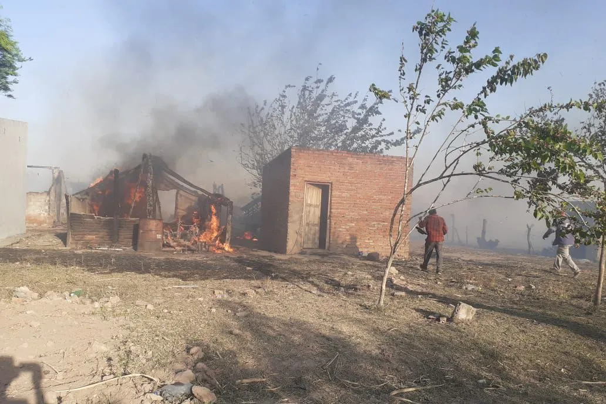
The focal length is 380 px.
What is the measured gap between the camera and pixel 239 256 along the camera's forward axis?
1164cm

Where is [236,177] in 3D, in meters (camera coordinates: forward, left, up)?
(28.31, 4.99, 1.87)

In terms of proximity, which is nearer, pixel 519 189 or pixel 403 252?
pixel 519 189

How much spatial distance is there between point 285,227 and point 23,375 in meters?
9.85

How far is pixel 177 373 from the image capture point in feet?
11.9

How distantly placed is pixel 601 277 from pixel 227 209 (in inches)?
411

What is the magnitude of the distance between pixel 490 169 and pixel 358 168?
7899 millimetres

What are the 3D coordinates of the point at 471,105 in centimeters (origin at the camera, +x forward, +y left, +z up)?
(505, -226, 128)

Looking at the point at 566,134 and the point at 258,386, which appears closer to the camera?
the point at 258,386

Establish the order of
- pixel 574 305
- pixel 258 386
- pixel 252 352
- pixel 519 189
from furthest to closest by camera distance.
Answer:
pixel 574 305 > pixel 519 189 > pixel 252 352 > pixel 258 386

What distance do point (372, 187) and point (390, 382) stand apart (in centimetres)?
999

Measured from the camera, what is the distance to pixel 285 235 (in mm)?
12867

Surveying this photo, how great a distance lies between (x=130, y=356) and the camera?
3.87 meters

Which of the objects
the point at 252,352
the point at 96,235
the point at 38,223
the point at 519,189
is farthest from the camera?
the point at 38,223

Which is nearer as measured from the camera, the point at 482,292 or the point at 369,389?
the point at 369,389

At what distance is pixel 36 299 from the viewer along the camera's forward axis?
17.7 ft

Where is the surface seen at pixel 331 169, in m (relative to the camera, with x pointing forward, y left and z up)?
(13.14, -0.99, 1.11)

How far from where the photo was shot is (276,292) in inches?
273

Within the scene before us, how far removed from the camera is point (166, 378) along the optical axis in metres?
3.55

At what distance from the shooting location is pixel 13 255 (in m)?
9.45

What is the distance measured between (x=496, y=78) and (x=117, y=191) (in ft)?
39.0

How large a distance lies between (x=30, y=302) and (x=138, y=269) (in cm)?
354

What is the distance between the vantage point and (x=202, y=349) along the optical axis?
4.18 meters
